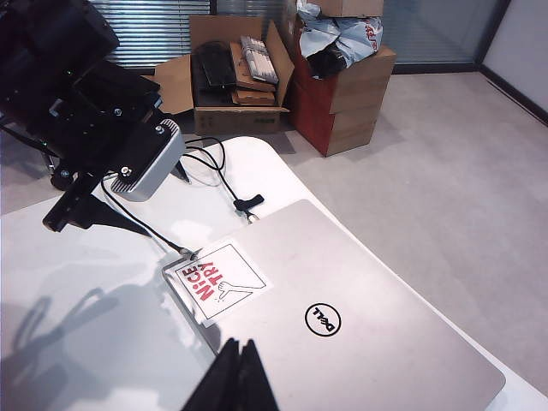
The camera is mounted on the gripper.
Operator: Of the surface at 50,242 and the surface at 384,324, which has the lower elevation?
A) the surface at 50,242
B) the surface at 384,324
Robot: A) the surface at 50,242
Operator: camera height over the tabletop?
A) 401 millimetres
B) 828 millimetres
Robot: A) 401 millimetres
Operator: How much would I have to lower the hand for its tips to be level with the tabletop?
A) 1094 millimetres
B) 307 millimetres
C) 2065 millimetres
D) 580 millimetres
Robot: B) 307 millimetres
